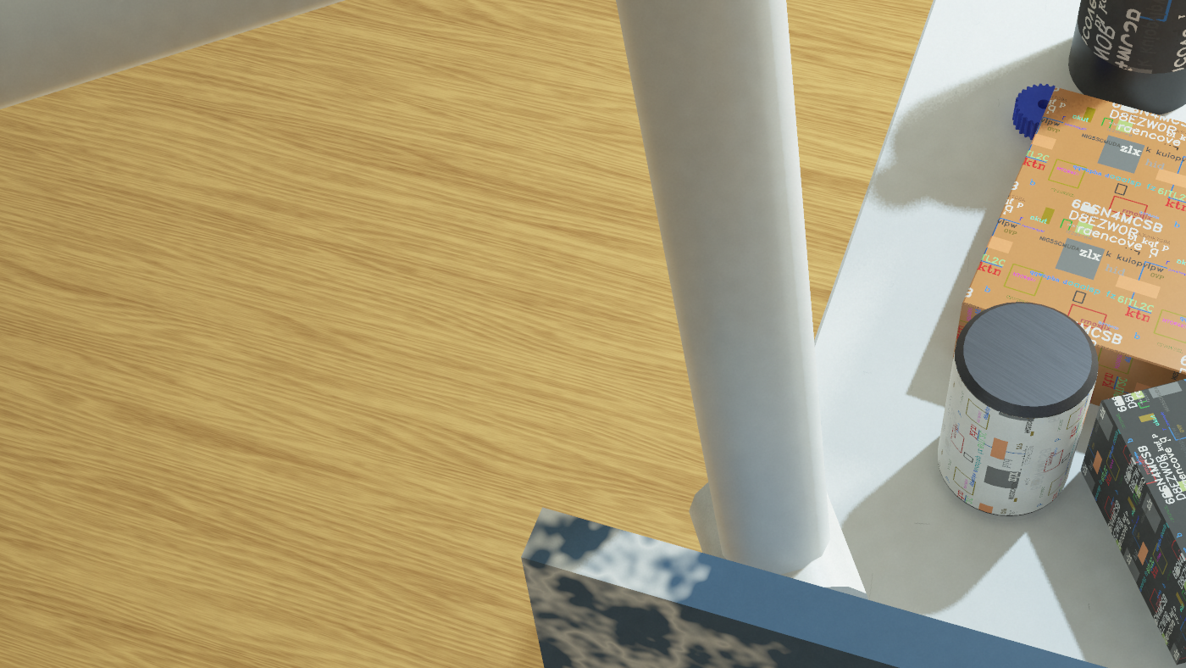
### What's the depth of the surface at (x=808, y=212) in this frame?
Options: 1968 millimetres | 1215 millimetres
1968 millimetres

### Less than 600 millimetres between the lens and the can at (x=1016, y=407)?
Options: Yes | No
No

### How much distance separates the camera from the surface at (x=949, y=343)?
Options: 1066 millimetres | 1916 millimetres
1066 millimetres

